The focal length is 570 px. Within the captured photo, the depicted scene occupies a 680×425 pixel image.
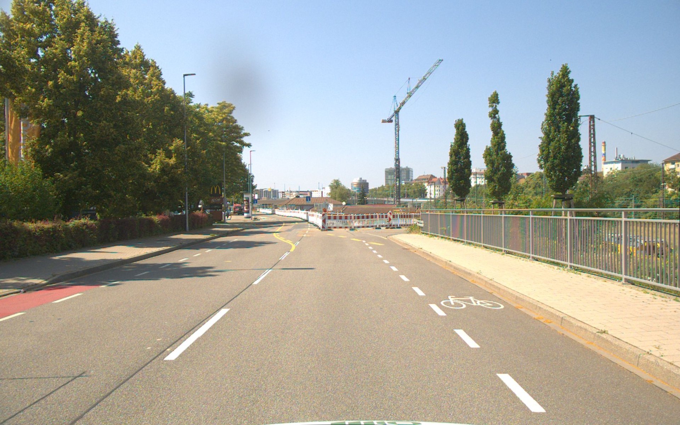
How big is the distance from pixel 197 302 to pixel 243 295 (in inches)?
34.1

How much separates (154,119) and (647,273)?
35.9 meters

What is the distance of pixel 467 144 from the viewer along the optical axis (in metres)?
32.2

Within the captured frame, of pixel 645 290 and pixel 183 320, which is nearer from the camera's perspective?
pixel 183 320

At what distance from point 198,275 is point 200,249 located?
31.8 ft

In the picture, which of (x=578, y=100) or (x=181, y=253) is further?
(x=181, y=253)

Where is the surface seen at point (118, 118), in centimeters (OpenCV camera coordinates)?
(-1007, -382, 2532)

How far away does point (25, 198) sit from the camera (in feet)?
68.3

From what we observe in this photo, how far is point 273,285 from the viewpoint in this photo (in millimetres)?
11716

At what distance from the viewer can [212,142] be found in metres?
57.5

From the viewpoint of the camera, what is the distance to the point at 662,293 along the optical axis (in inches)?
355

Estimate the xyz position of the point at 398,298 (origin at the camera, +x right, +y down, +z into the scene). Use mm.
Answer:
(924, 1496, 10061)

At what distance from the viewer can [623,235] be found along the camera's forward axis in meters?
10.6

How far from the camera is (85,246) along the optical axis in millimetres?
22114

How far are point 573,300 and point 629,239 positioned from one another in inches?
91.6

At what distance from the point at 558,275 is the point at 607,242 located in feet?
3.76

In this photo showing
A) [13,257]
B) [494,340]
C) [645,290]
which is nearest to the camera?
[494,340]

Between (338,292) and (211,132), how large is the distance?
4778cm

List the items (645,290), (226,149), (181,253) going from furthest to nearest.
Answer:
(226,149) → (181,253) → (645,290)

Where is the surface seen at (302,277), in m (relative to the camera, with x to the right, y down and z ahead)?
(-1.00, 1.50, 13.21)

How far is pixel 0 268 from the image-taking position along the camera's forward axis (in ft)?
49.0

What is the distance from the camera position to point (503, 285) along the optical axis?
10864 millimetres

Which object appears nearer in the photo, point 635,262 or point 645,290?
point 645,290
